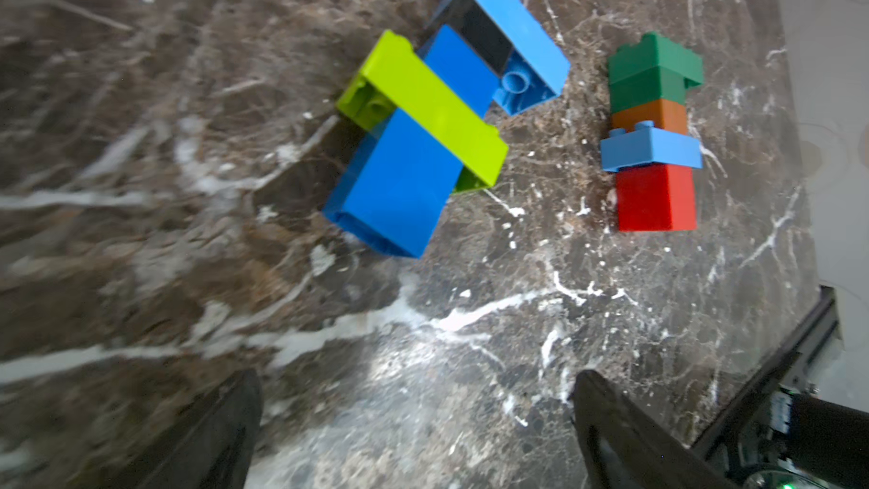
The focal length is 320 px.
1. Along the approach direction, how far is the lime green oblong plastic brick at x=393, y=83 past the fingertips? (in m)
The lime green oblong plastic brick at x=393, y=83 is 0.053 meters ahead.
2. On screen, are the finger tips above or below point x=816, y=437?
The finger tips appear above point x=816, y=437 in the photo.
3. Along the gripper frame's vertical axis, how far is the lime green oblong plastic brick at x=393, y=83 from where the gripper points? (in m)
For the arm to point straight at the lime green oblong plastic brick at x=393, y=83, its up/down shift in the gripper frame is 0.073 meters up.
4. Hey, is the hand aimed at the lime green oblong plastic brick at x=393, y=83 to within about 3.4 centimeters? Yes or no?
no
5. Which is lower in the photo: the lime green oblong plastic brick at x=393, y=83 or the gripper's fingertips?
The gripper's fingertips are lower in the photo.
